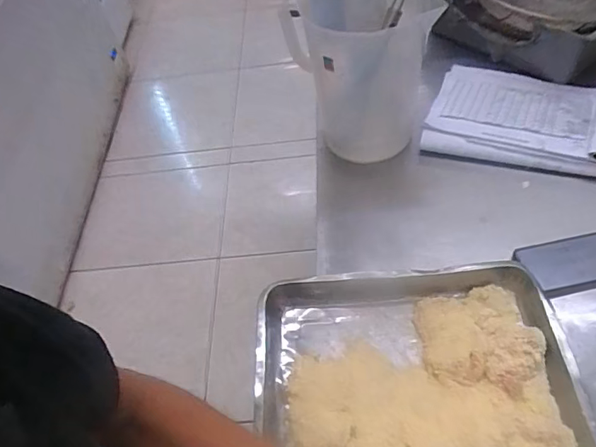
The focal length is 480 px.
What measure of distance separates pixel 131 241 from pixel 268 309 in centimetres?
159.1

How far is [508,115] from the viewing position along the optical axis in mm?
891

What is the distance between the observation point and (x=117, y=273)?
202.9cm

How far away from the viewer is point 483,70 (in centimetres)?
100.9

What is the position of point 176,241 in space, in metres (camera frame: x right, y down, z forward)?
(-0.516, 0.078, 2.075)

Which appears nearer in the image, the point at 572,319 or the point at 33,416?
the point at 33,416

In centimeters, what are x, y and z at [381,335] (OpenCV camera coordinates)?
(11.8, 15.7, 67.7)

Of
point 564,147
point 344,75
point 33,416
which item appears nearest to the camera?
point 33,416

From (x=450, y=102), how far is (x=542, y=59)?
0.214 meters

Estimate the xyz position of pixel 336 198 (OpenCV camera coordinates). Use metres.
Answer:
(0.069, -0.044, 0.870)

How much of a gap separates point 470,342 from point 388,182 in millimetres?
337

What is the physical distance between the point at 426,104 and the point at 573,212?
32.6cm

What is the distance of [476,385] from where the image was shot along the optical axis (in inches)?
23.50

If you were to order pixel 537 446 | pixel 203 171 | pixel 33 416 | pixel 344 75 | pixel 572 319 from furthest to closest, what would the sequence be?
pixel 203 171
pixel 344 75
pixel 572 319
pixel 537 446
pixel 33 416

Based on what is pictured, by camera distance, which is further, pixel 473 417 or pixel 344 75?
pixel 344 75

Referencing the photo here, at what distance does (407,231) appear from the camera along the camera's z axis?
78.7 centimetres

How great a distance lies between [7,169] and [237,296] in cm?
91.3

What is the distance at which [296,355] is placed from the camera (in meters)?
0.671

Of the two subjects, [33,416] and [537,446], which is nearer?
[33,416]

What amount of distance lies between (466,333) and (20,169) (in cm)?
167.3

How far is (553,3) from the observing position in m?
1.088

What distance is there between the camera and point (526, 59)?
0.969m

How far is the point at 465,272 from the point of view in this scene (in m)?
0.678
